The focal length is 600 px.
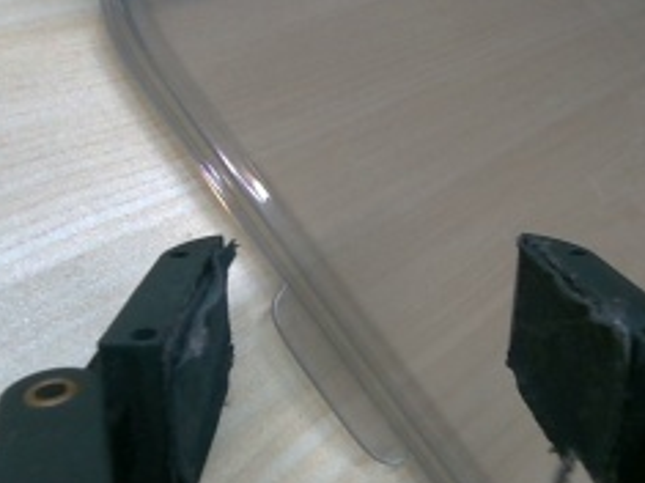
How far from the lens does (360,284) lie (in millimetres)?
145

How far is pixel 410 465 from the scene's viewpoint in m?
0.13

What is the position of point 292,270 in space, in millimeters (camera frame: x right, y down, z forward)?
(-7, 7, 138)

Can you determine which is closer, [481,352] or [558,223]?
[481,352]

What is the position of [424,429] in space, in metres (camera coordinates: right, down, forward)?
(0.023, 0.043, 0.136)

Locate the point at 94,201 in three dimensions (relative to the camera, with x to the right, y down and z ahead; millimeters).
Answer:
(-48, -8, 125)

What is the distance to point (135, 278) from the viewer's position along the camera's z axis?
12.2 cm

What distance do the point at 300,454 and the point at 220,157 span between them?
7.0cm

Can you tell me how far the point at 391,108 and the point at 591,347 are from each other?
11.3 centimetres

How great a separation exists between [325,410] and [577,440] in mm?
58

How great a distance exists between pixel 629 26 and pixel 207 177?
226mm

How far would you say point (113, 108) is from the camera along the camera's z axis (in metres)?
0.14

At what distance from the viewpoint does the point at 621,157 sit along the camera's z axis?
21.9cm

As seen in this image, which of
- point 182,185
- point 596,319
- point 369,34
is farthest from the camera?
point 369,34

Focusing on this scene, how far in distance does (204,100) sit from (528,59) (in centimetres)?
13.2

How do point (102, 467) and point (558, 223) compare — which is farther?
point (558, 223)

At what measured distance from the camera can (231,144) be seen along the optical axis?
14.6 cm

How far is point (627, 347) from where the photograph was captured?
0.07 meters

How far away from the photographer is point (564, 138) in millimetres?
208

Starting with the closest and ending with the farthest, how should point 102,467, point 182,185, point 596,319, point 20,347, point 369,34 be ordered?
point 102,467 < point 596,319 < point 20,347 < point 182,185 < point 369,34

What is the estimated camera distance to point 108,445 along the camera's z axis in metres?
0.06

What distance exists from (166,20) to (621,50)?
0.20 metres
